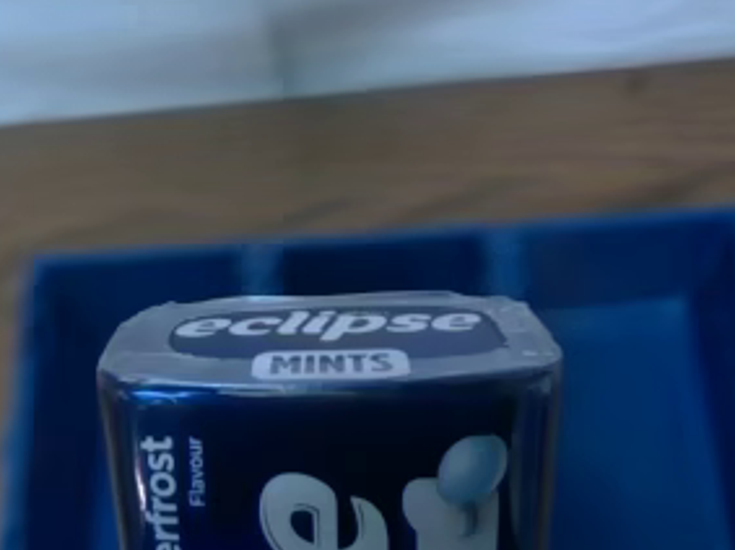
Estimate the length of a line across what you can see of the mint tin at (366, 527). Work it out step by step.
Actual size ≈ 3.5 cm
Edges: (120, 527), (546, 527)
Size in the image = 546 - 120 = 426 px
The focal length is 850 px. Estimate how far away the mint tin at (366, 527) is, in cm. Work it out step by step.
Distance = focal length * actual size / size in the image = 850 * 3.5 / 426 = 7.0 cm
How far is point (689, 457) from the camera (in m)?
0.377
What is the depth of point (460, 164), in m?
0.451
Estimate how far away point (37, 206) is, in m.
0.463
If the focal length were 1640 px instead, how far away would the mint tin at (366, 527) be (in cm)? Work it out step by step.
Distance = focal length * actual size / size in the image = 1640 * 3.5 / 426 = 13.5 cm
